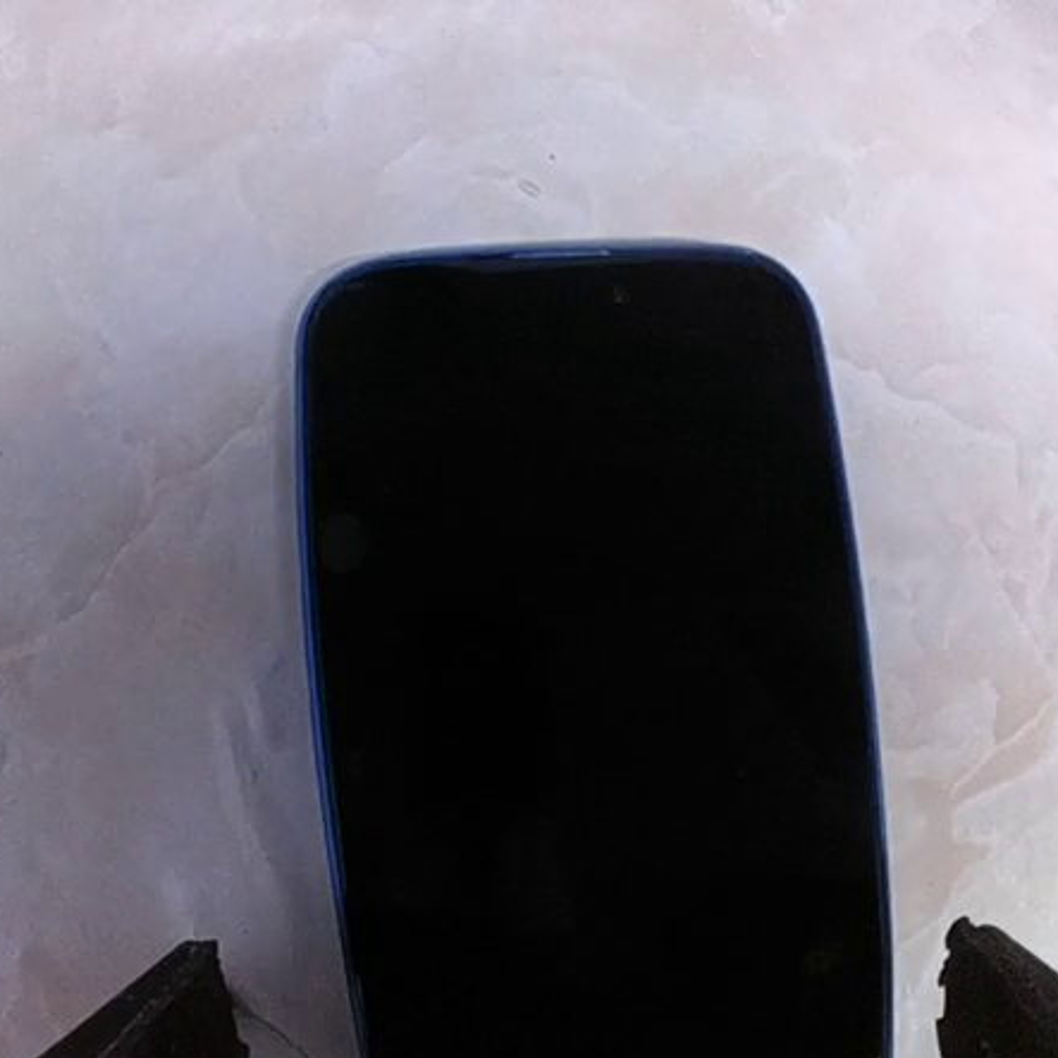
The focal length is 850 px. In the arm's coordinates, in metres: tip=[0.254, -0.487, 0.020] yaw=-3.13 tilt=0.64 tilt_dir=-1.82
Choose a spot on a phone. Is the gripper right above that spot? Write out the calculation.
Phone: at (593, 693)
Where the gripper would land: (575, 972)
Gap right in the picture ≈ 0.003 m
Gap up in the picture ≈ 0.037 m
Picture right, in the arm's axes = (cos(yaw), sin(yaw)) = (cos(-3.13), sin(-3.13)) = (-1.000, -0.012)
Picture up, in the arm's axes = (-sin(yaw), cos(yaw)) = (0.012, -1.000)
Move = gap right * picture right + gap up * picture up = 0.003 * (-1.000, -0.012) + 0.037 * (0.012, -1.000) = (-0.003, -0.037) m
Target = tip + move = (0.254, -0.487) + (-0.003, -0.037) = (0.251, -0.524) m
Distance to move = sqrt((-0.003)^2 + (-0.037)^2) = 0.037 m
Lined up (within 0.02 m)? 0.037 >= 0.02, so no
